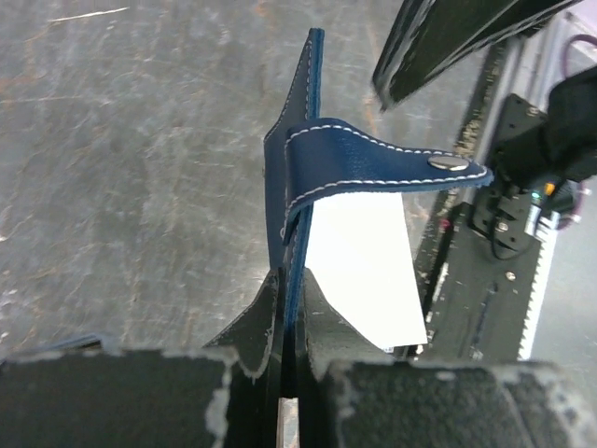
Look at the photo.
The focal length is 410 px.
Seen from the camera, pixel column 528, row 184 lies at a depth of 45.2 centimetres.
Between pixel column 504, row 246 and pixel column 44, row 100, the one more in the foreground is pixel column 44, row 100.
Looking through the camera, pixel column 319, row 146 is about 9.8 centimetres away.
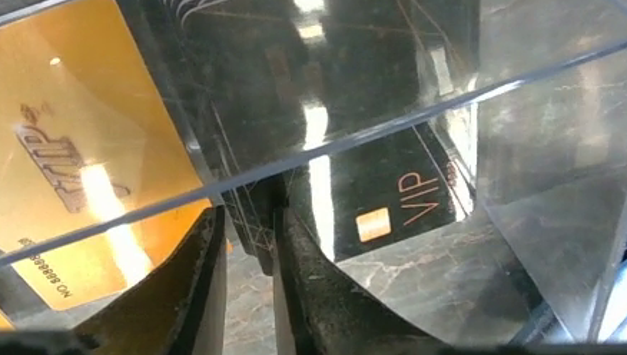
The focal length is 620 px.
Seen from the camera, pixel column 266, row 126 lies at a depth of 13.5 centimetres.
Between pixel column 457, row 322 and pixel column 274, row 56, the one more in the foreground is pixel column 274, row 56.
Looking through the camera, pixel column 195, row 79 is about 12.7 centimetres away.
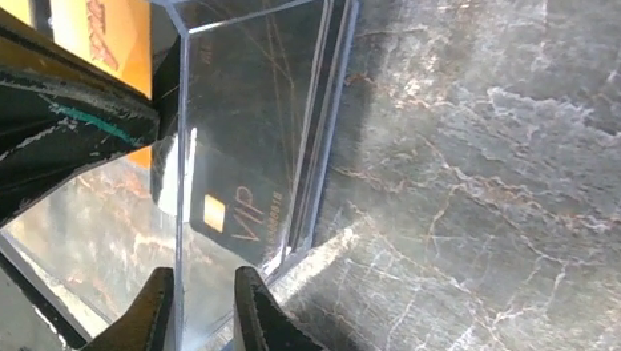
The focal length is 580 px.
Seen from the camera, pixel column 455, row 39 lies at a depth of 13.6 centimetres.
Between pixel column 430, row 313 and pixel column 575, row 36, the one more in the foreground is pixel column 575, row 36.
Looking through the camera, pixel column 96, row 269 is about 28.3 centimetres away.
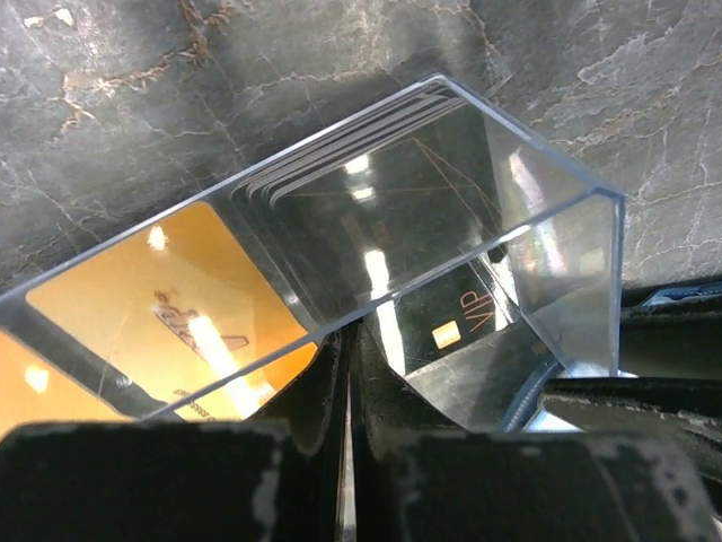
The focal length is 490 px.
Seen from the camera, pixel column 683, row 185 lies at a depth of 17.6 centimetres.
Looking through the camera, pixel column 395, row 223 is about 14.5 centimetres away.
